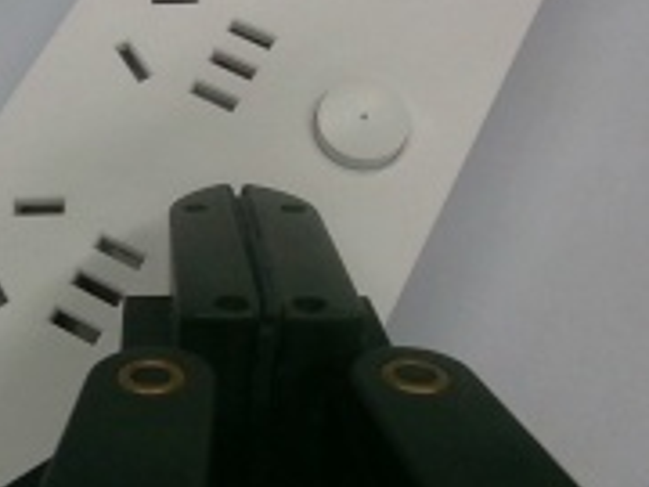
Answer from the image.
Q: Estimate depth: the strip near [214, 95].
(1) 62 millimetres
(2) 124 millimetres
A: (2)
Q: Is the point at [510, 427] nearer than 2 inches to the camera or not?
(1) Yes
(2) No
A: (2)
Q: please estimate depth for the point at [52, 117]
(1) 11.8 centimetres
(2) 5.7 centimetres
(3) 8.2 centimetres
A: (1)
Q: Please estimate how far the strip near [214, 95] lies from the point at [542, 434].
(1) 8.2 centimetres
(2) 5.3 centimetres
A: (1)
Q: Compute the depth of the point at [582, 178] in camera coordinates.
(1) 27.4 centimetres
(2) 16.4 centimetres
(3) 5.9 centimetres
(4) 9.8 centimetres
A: (2)
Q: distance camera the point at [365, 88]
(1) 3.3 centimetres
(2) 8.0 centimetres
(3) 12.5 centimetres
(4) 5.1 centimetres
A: (3)
